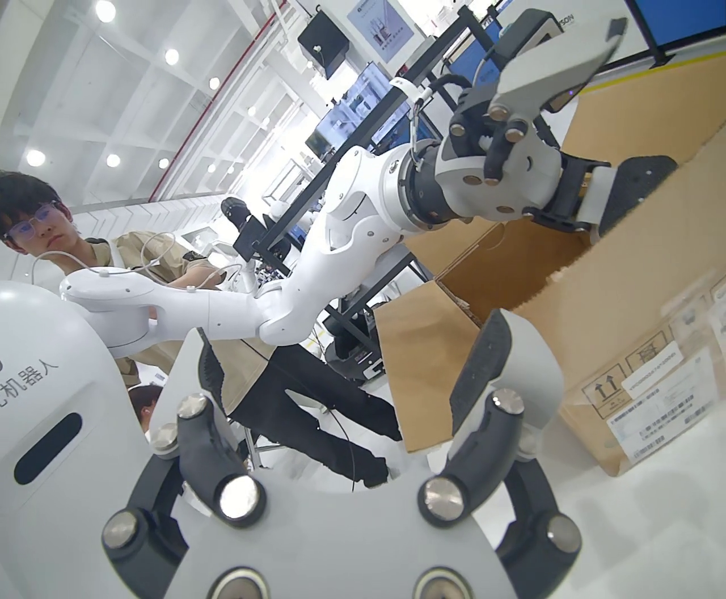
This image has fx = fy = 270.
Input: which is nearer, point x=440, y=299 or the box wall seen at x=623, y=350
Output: The box wall seen at x=623, y=350.
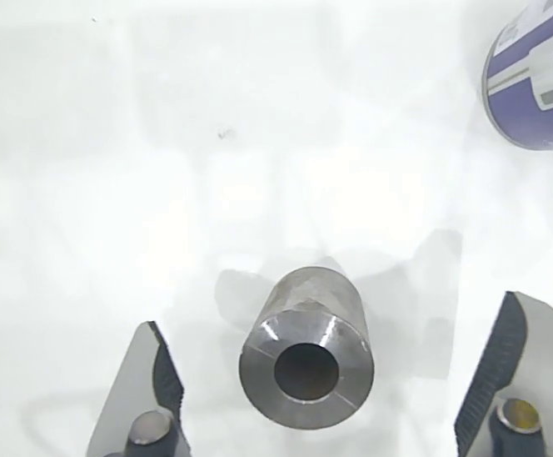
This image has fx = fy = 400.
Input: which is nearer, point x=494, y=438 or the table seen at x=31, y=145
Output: Point x=494, y=438.
